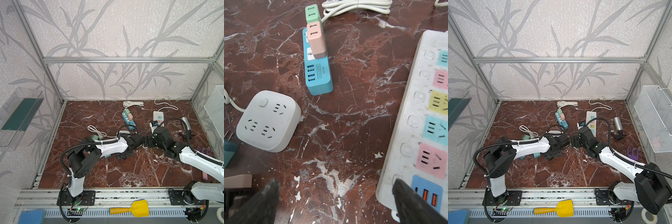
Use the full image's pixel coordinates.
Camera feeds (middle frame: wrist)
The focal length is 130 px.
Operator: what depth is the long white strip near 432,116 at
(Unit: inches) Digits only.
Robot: 7.5
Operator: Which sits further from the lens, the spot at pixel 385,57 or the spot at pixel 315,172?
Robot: spot at pixel 385,57
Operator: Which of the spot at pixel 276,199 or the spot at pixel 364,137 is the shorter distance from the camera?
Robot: spot at pixel 276,199
